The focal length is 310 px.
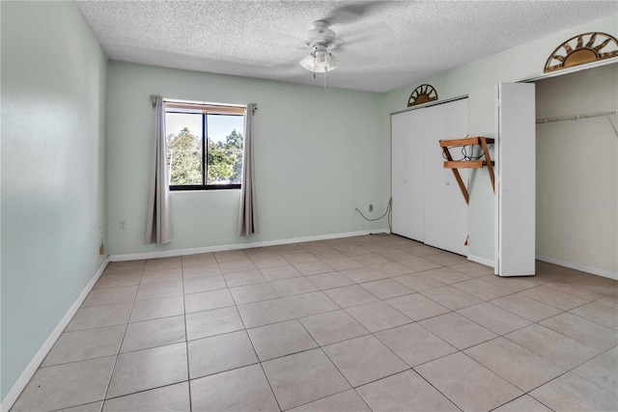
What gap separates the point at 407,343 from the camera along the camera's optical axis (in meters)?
2.01

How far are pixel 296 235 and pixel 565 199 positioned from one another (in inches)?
137

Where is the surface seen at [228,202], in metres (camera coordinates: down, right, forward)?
(-0.05, -1.14, 4.43)

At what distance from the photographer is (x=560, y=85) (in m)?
3.66

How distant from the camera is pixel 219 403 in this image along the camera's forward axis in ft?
4.90

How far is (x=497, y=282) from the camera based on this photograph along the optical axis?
123 inches

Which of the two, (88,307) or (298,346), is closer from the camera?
(298,346)

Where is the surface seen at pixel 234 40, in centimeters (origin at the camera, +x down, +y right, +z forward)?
(-168, -76, 316)

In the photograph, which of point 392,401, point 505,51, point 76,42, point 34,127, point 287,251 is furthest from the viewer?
point 287,251

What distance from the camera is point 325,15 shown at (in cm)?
266

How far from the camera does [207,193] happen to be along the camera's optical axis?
4.30 meters

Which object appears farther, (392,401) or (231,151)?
(231,151)

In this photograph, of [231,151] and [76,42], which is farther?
[231,151]

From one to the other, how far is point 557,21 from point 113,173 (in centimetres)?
489

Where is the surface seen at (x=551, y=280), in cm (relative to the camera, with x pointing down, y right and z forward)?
(76, 247, 318)

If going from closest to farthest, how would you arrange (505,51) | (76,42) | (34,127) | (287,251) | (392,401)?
(392,401)
(34,127)
(76,42)
(505,51)
(287,251)

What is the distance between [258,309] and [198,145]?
2.68 meters

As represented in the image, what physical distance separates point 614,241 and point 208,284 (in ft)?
13.8

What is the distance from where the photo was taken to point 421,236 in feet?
15.9

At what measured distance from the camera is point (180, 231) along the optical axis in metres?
4.19

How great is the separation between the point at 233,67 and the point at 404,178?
10.1ft

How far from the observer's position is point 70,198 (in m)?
2.42

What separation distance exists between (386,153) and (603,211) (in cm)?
293
